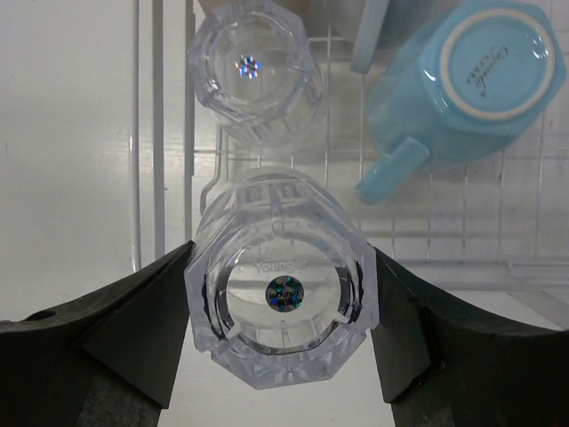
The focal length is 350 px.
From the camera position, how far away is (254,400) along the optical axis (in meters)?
0.33

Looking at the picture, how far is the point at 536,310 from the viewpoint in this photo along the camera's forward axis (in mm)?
306

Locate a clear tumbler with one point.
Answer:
[283,289]

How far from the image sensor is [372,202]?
0.726 feet

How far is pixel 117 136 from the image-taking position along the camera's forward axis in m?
0.32

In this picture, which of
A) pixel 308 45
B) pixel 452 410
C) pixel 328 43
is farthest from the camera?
pixel 328 43

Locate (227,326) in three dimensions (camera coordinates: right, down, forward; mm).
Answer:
(-21, 37, 113)

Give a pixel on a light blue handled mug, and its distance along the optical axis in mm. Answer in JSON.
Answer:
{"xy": [463, 88], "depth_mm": 149}

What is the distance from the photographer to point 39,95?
327 mm

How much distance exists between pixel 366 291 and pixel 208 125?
0.807 ft

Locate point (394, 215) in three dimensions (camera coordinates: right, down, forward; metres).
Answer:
(0.091, 0.003, 0.309)

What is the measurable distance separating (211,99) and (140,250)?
0.20m

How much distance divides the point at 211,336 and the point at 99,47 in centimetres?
32.0

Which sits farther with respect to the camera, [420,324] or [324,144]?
[324,144]

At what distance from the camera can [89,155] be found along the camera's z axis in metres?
0.33

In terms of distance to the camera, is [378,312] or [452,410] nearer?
[452,410]

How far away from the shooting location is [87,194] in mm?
330

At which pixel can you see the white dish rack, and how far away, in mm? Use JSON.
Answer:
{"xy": [148, 133], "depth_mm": 322}

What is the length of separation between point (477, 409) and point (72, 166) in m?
0.37

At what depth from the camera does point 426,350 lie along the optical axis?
77mm
